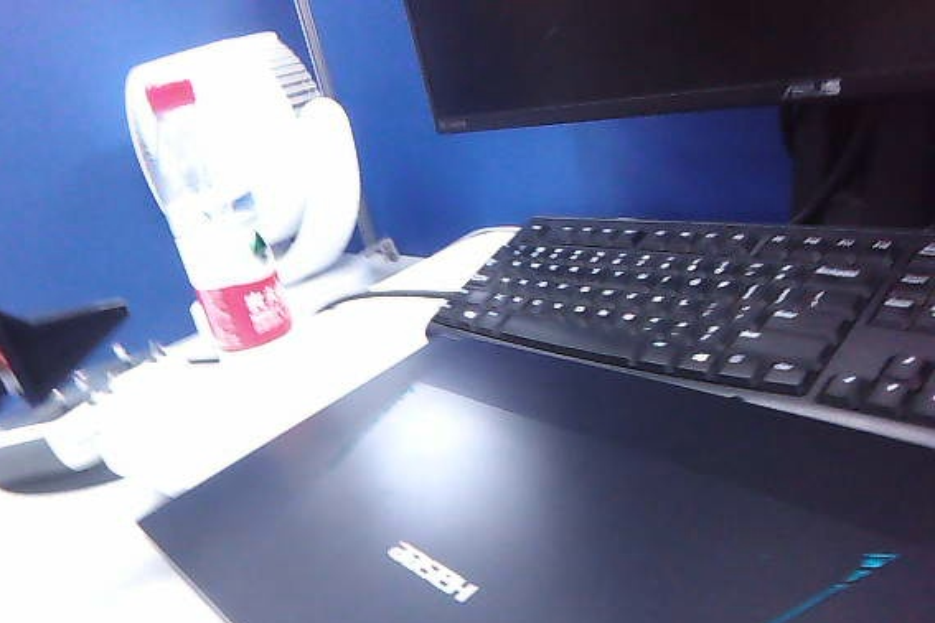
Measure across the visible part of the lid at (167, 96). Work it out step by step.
Physical span ~ 2.9 cm
Edge pixels: (149, 101), (192, 90)
Span in pixels = sqrt((192 - 149)**2 + (101 - 90)**2) = 44 px
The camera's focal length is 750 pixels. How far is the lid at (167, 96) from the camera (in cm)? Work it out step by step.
Depth = focal length * physical span / span in pixels = 750 * 2.9 / 44 = 49.4 cm
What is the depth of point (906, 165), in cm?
41.6
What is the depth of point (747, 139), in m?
0.553
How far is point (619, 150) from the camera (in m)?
0.648
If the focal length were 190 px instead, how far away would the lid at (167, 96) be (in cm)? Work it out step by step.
Depth = focal length * physical span / span in pixels = 190 * 2.9 / 44 = 12.5 cm
